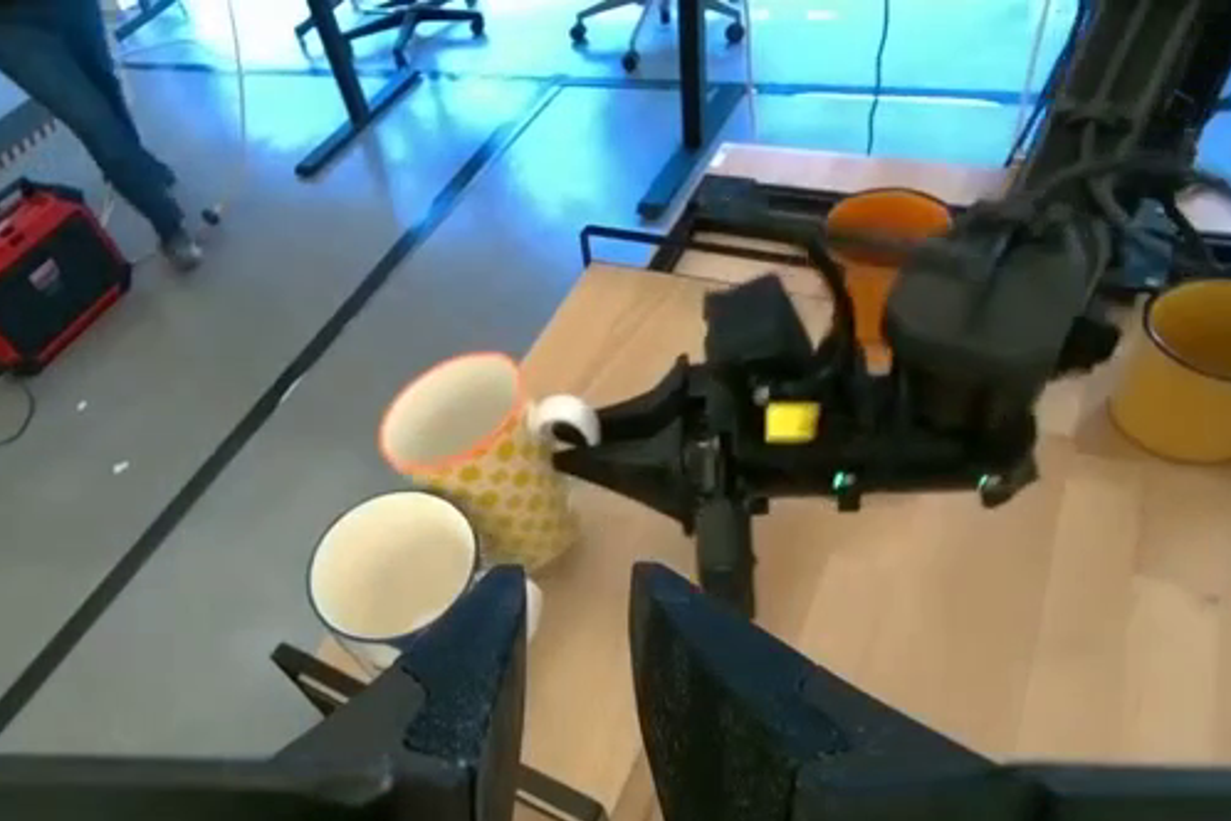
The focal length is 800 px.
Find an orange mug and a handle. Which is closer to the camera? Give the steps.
Orange mug: pixel (905, 213), depth ≈ 71.3 cm
Handle: pixel (559, 419), depth ≈ 40.1 cm
Comparison: 40.1 < 71.3
Closer: handle
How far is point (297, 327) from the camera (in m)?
2.323
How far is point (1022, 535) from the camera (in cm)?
58.5
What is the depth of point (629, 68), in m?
3.023
